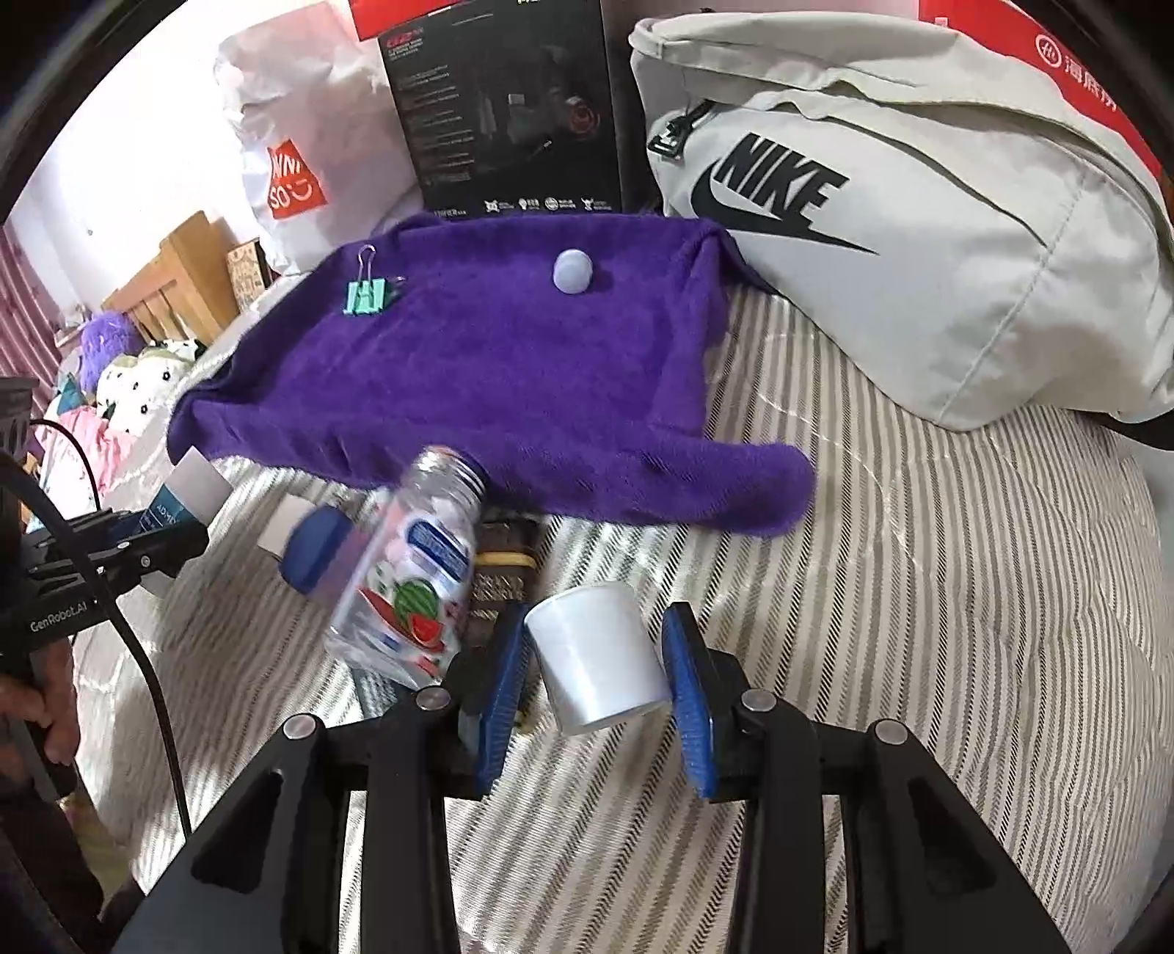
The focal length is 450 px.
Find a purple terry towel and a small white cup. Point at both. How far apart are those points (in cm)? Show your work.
Purple terry towel: at (577, 398), depth ≈ 20.8 cm
Small white cup: at (596, 654), depth ≈ 9.4 cm
Offset across the image ≈ 8.1 cm
Depth offset = 20.8 - 9.4 = 11.4 cm
Straight-line distance = sqrt(offset across the image^2 + depth offset^2) = sqrt(8.1^2 + 11.4^2) = 14.0 cm
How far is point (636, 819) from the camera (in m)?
0.11
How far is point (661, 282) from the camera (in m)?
0.25
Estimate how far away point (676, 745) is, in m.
0.13
